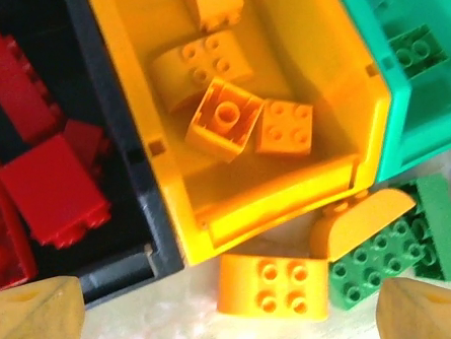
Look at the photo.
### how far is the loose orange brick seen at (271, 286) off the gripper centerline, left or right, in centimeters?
2.1 centimetres right

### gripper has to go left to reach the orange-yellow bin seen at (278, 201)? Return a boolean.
false

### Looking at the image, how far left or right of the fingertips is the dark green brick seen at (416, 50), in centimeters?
13.0 centimetres right

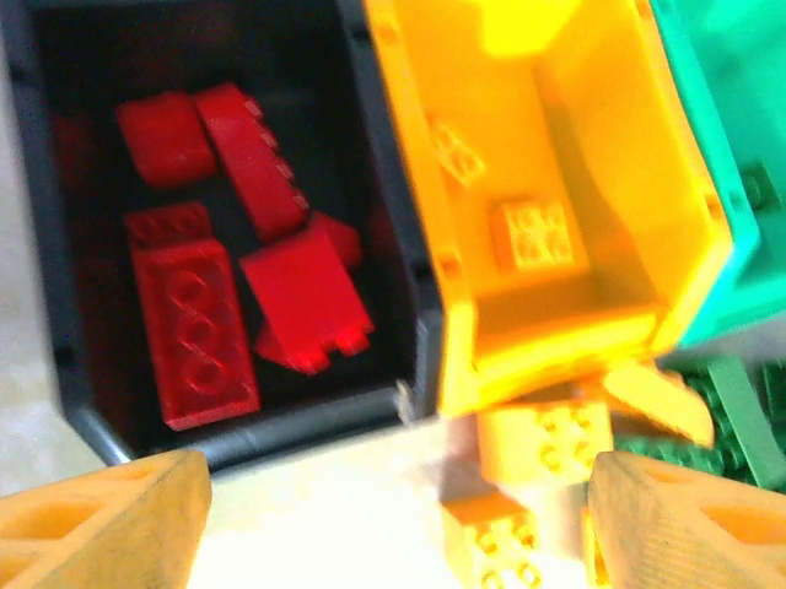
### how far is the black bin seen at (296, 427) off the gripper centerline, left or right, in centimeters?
3.9 centimetres left

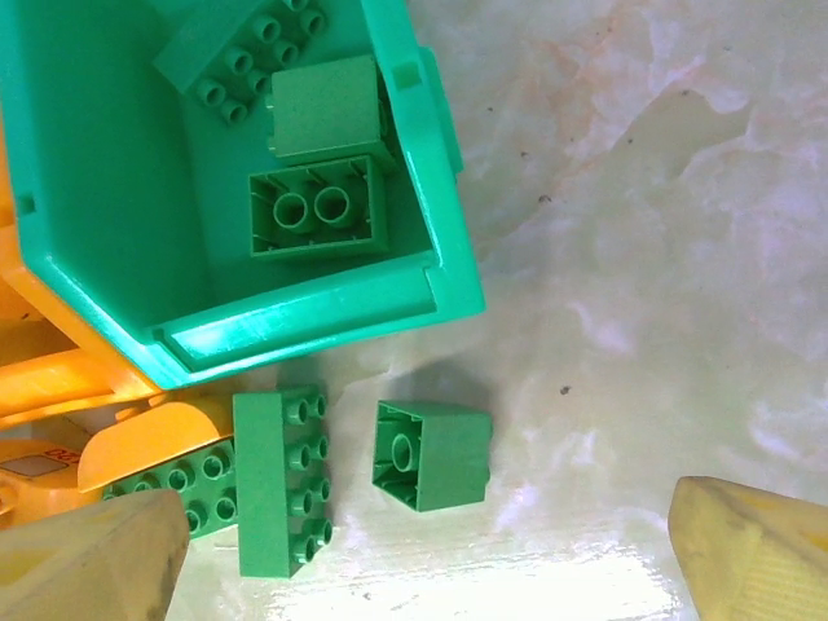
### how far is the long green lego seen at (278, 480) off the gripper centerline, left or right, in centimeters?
5.0 centimetres left

